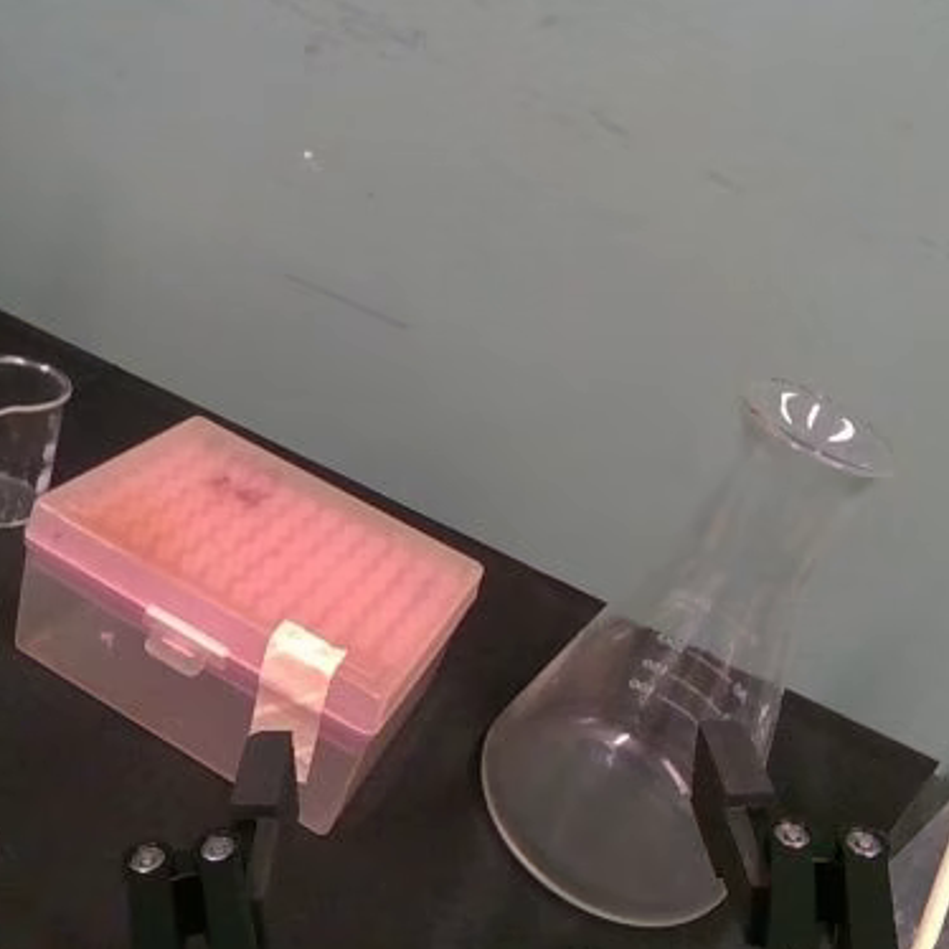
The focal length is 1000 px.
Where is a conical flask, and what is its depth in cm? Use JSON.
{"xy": [587, 757], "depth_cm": 28.1}
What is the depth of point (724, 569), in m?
0.260
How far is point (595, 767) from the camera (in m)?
0.280
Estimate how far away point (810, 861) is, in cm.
14.6
